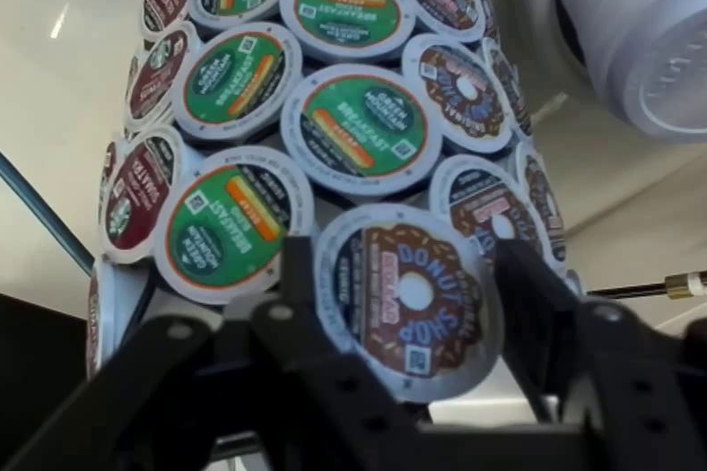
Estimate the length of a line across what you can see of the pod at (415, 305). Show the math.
Actual size ≈ 5.7 cm
Edge pixels: (326, 228), (490, 369)
Size in pixels = sqrt((490 - 326)^2 + (369 - 228)^2) = 216 px
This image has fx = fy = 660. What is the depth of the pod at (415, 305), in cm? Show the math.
Depth = focal length * actual size / size in pixels = 660 * 5.7 / 216 = 17.4 cm
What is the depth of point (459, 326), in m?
0.174
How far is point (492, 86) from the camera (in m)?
0.251
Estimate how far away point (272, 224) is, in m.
0.198
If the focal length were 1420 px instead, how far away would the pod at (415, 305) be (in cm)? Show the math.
Depth = focal length * actual size / size in pixels = 1420 * 5.7 / 216 = 37.5 cm
